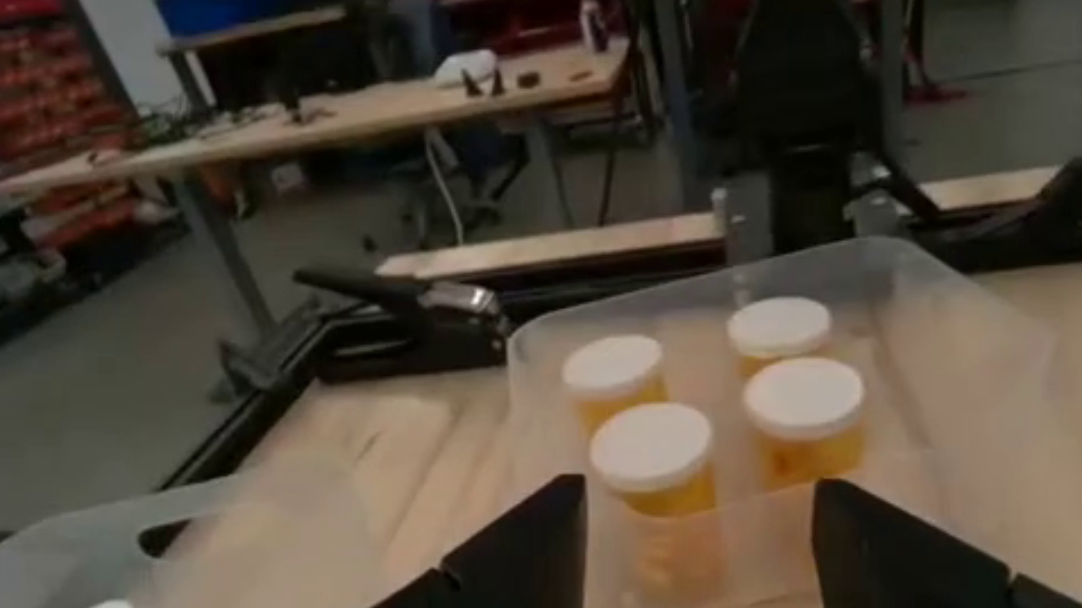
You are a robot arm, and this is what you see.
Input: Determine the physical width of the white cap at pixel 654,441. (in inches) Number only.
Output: 1.8
